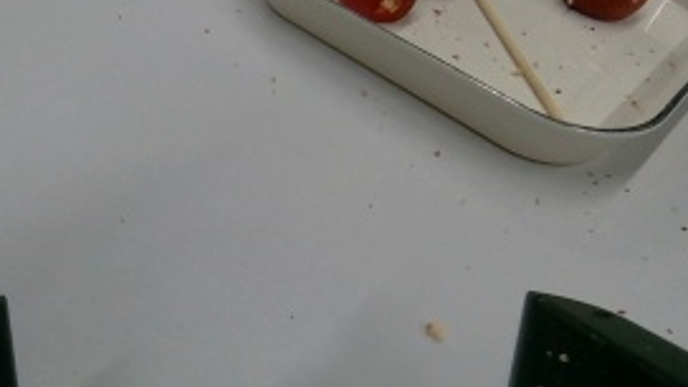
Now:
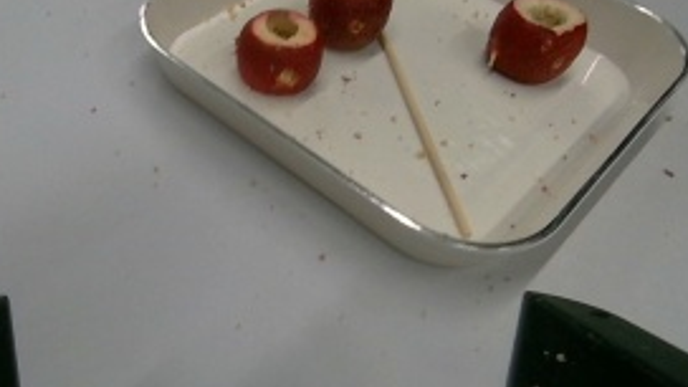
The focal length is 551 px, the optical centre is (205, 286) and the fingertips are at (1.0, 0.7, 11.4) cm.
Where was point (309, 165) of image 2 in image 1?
[426, 68]
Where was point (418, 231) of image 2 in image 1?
[538, 117]
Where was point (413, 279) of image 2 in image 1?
[523, 174]
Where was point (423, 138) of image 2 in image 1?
[516, 59]
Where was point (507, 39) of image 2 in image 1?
out of view
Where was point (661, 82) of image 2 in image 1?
out of view
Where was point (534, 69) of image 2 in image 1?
[614, 4]
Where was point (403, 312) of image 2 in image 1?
[517, 199]
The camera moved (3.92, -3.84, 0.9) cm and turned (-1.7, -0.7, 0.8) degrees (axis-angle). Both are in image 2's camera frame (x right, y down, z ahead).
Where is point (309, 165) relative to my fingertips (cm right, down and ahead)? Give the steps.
Same point in image 1: (426, 68)
Lens distortion: small
Without the rotation = (426, 68) rotated by (1.7, 0.7, -0.8) degrees = (433, 45)
Parallax in x = 433 - 309 = 124 px
Pixels from centre = 433 - 205 = 228 px
Depth = (focal length * move right - pixels from centre * move ahead) / parallax = (551 * 3.92 - 228 * 0.9) / 124 = (2159.92 - 205.2) / 124 = 1954.72 / 124 = 15.8 cm
Right of the camera = (x - centre x) * depth / focal length = (309 - 205) * 15.8 / 551 = 3.0 cm
Down from the camera = (y - centre y) * depth / focal length = (165 - 286) * 15.8 / 551 = -3.5 cm
From the fingertips = (right, down, depth) - fingertips = (3.0, -3.5, 15.8) - (1.0, 0.7, 11.4) = (2.0, -4.2, 4.4) cm
Between the fingers? no
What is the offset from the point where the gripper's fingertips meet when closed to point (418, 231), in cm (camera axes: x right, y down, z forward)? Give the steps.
Same point in image 1: (538, 117)
Lens distortion: small
Without the rotation = (538, 117) rotated by (1.7, 0.7, -0.8) degrees = (548, 93)
Parallax in y = 93 - 231 = -138 px
Pixels from centre = 93 - 286 = -193 px
Depth = (focal length * move down - pixels from centre * move ahead) / parallax = (551 * (-3.84) - (-193) * 0.9) / (-138) = (-2115.84 - (-173.7)) / (-138) = -1942.14 / (-138) = 14.1 cm
Right of the camera = (x - centre x) * depth / focal length = (418 - 205) * 14.1 / 551 = 5.5 cm
Down from the camera = (y - centre y) * depth / focal length = (231 - 286) * 14.1 / 551 = -1.4 cm
From the fingertips = (right, down, depth) - fingertips = (5.5, -1.4, 14.1) - (1.0, 0.7, 11.4) = (4.5, -2.1, 2.7) cm
Between the fingers? no
